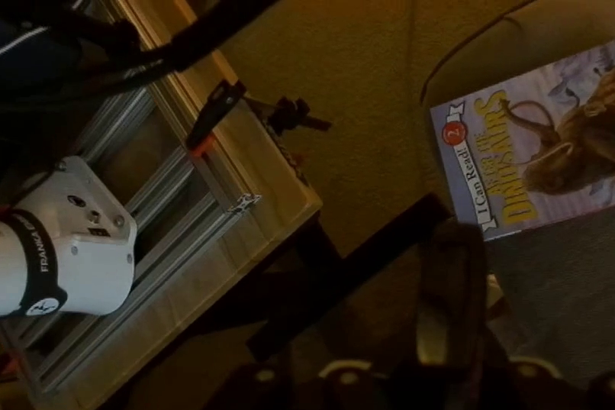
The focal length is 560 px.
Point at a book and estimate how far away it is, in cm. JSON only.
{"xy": [568, 142], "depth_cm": 55.3}
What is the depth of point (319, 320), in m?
1.48
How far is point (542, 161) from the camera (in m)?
0.56
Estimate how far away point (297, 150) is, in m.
1.46
